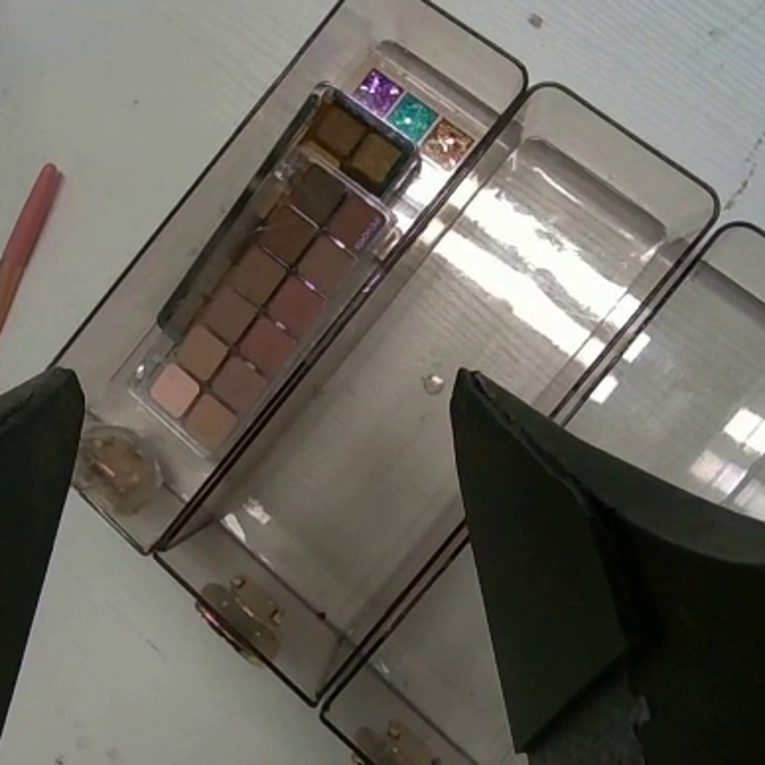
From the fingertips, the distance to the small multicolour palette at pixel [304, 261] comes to 0.17 m.
